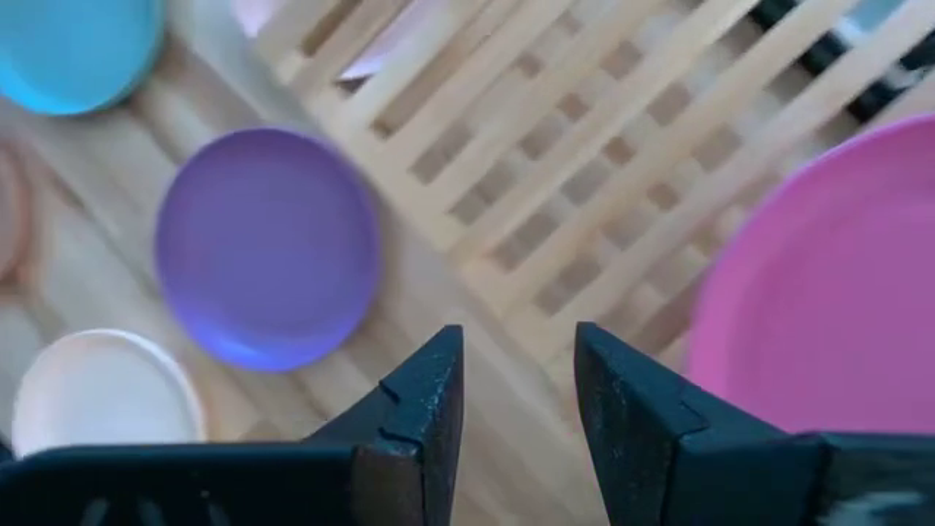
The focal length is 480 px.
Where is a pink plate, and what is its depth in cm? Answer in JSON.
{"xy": [813, 338], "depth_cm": 19.2}
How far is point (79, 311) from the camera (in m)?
0.438
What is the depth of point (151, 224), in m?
0.423
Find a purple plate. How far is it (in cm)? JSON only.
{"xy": [268, 235], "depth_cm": 40.7}
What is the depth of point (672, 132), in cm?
19.7
